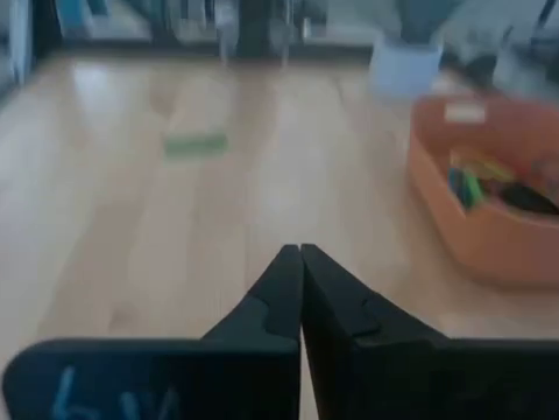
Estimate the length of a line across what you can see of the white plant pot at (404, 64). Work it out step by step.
Physical size ≈ 9.8 cm
Opposite edges: (370, 63), (437, 74)
Size in pixels = sqrt((437 - 370)^2 + (74 - 63)^2) = 68 px
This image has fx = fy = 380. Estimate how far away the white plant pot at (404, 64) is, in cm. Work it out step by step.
Distance = focal length * physical size / size in pixels = 380 * 9.8 / 68 = 54.8 cm
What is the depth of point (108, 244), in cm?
31.7
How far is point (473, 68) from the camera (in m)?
0.65
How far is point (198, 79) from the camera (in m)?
0.61
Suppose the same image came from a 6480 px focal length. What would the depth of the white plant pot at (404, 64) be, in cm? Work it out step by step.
Distance = focal length * physical size / size in pixels = 6480 * 9.8 / 68 = 933.9 cm
